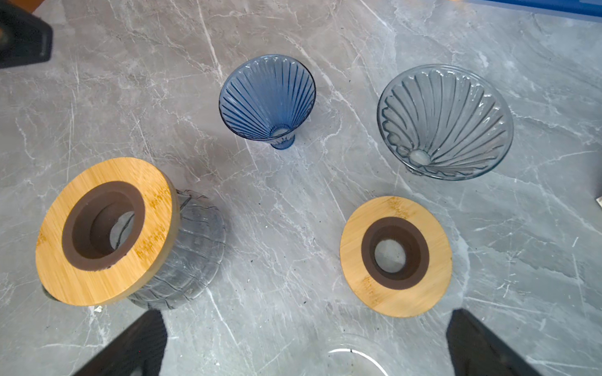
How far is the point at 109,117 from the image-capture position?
38.0 cm

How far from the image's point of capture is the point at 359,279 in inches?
9.89

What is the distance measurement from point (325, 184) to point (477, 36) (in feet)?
0.941

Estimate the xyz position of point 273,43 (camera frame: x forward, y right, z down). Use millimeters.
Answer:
(392, -40, -198)

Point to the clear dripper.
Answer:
[445,122]

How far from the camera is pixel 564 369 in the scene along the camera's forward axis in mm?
235

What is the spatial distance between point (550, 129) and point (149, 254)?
411 millimetres

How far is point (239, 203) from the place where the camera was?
0.318m

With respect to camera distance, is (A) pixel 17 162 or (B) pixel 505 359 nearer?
(B) pixel 505 359

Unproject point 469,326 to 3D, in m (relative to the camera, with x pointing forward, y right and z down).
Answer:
(0.084, 0.050, 0.038)

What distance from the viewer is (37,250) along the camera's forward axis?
0.207m

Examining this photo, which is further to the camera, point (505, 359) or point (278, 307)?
point (278, 307)

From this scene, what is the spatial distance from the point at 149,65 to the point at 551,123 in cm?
52.9

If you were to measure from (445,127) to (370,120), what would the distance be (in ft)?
0.288

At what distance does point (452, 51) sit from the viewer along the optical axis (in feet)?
1.152

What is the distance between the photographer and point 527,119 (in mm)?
308

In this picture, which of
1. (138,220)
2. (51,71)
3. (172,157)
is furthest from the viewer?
(51,71)

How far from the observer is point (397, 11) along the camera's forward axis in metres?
0.386
